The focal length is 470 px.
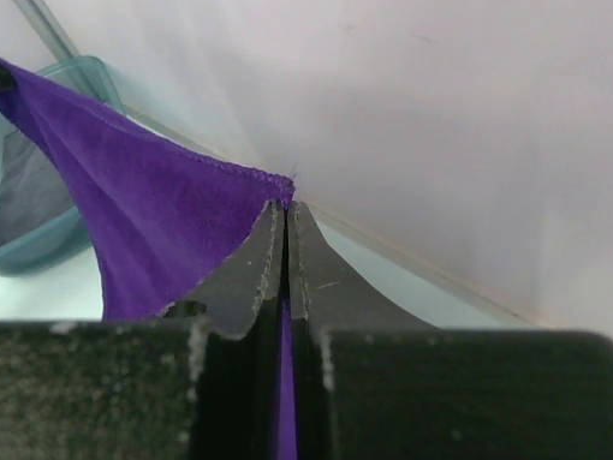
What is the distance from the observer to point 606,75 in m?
0.182

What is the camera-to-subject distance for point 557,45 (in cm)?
18.6

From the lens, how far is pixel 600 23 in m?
0.171

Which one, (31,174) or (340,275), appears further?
(31,174)

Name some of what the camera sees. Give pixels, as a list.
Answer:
- towel [148,203]

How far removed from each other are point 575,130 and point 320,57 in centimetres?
15.3

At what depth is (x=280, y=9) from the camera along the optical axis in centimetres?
27.7

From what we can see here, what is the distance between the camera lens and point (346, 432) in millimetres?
35

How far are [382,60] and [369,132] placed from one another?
2.60 inches

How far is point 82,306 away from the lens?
20.69 inches

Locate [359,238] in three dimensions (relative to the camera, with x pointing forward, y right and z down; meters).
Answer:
(0.426, 0.050, 0.007)

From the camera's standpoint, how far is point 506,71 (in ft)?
0.683

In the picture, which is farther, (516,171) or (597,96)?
(516,171)

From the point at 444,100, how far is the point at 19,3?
618mm

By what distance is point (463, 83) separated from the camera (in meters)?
0.229

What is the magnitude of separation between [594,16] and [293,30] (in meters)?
0.169

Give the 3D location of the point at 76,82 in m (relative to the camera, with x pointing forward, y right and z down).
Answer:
(0.647, -0.341, -0.220)

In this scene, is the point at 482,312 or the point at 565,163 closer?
the point at 565,163
